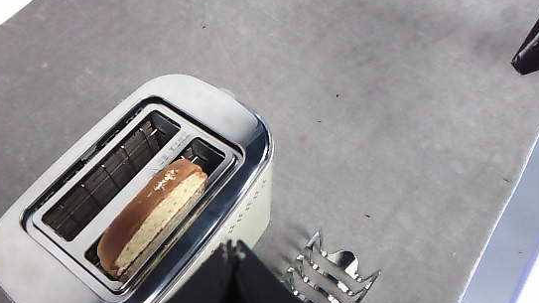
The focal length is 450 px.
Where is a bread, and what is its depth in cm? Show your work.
Pixel: (178, 186)
Edges: (103, 266), (197, 165)
Size in the image = √((197 − 103)² + (266 − 165)²) = 138 px
Real size ≈ 9.9 cm
Depth = focal length × real size ÷ size in the image = 450 × 9.9 ÷ 138 = 32.3 cm
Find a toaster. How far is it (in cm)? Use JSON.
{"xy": [43, 260], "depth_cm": 35.9}
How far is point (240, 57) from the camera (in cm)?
69.3
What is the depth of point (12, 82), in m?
0.692
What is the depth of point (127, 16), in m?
0.752
